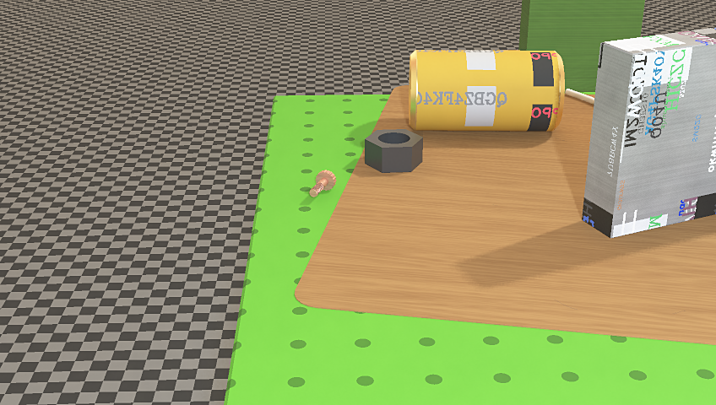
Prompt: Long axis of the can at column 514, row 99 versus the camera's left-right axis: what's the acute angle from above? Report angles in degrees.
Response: 1

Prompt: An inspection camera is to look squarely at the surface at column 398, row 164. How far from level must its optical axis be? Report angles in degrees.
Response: 0

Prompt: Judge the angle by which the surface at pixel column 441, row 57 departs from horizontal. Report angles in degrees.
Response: 18

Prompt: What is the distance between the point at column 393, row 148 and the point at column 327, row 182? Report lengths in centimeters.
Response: 6.1

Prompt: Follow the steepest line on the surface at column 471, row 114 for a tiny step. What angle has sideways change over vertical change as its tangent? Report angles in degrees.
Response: 17

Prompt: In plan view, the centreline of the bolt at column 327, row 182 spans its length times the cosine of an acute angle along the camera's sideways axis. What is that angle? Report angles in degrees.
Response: 71

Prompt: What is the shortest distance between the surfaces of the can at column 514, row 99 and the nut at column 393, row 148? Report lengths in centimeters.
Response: 2.9

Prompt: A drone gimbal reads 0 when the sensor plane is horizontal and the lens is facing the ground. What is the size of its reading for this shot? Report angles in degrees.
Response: 66

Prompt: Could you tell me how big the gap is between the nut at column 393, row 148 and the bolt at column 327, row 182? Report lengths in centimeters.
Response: 4.4

